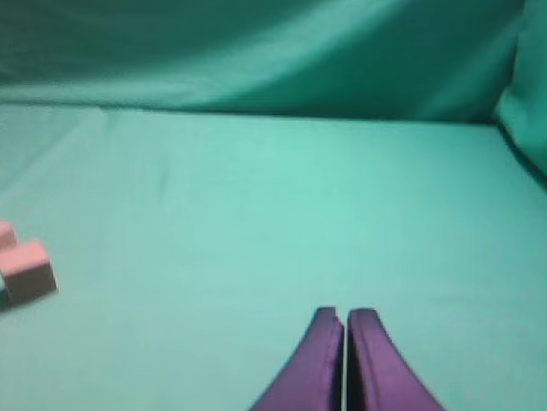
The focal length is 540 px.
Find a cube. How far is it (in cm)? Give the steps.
Location: (23, 264)
Endpoints: (16, 245), (36, 297)
Span in the image = √((36 - 16)² + (297 - 245)²) = 56 px
True span ≈ 4.1 cm
Distance = focal length · true span / span in the image = 540 · 4.1 / 56 = 39.5 cm
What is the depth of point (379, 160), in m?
0.616
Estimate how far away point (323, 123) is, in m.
0.704
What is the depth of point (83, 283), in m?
0.401
